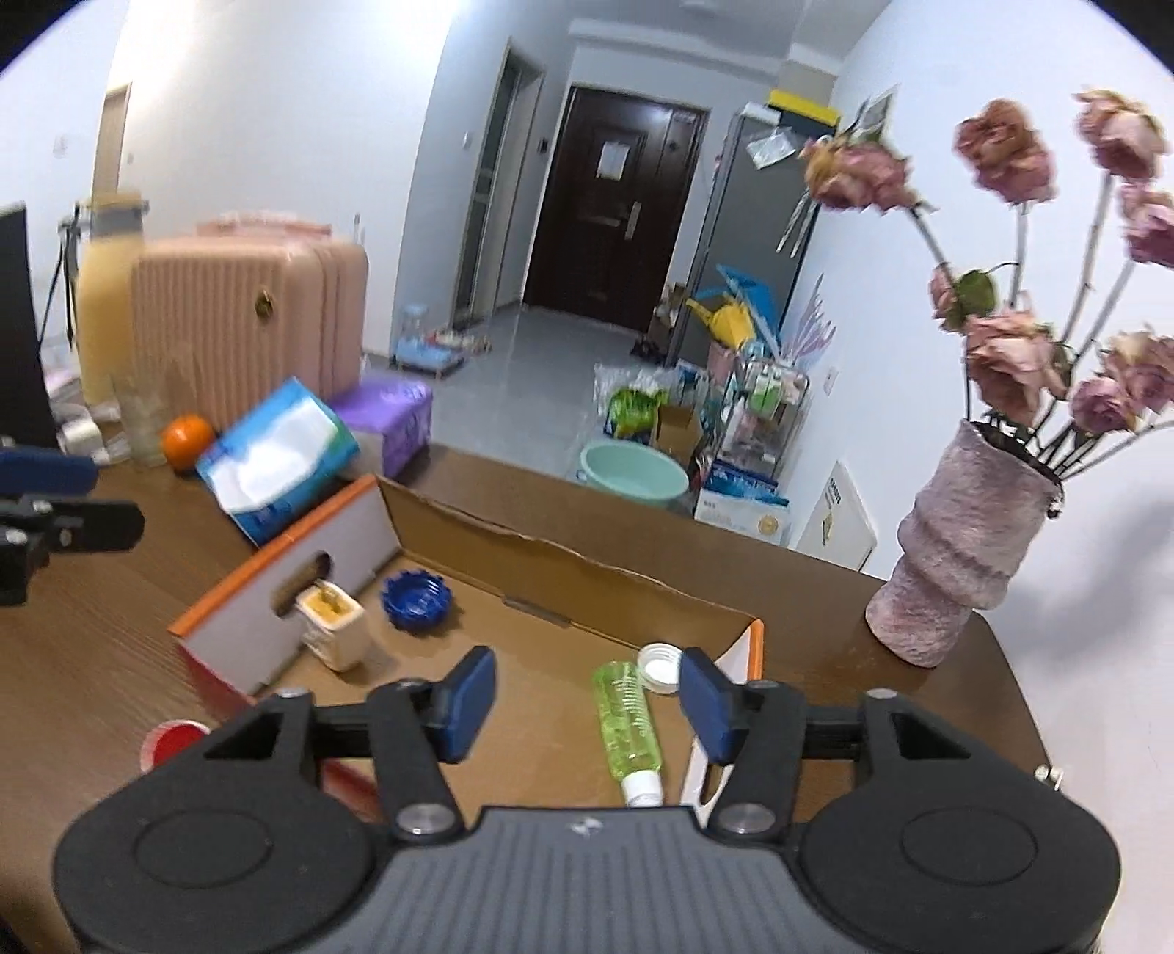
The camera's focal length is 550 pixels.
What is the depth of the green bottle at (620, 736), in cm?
35.6
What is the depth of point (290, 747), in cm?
6.7
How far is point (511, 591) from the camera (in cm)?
44.0
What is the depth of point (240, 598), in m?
0.294
